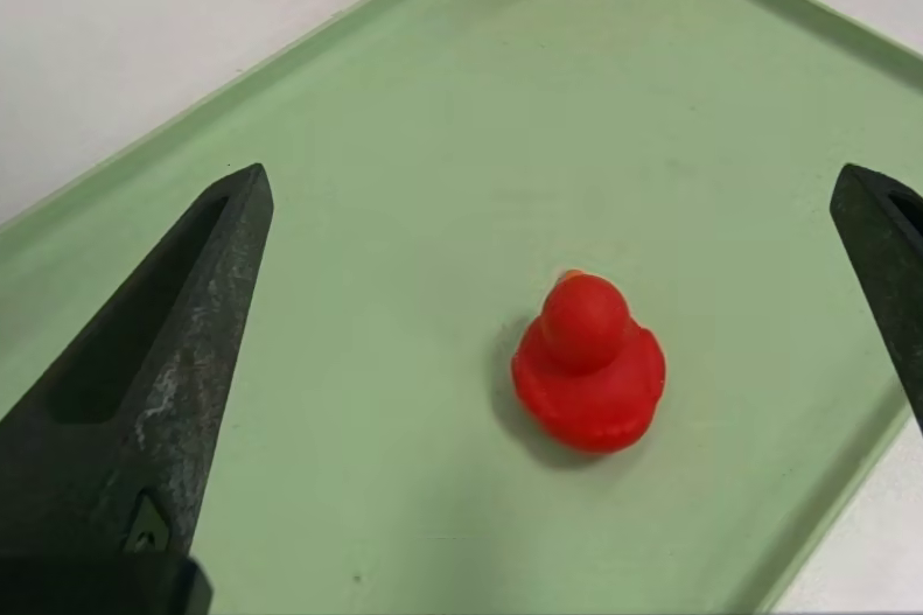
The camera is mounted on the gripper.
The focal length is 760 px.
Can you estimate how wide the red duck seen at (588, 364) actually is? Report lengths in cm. 4.4 cm
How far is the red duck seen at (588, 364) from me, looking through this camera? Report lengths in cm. 21.7 cm
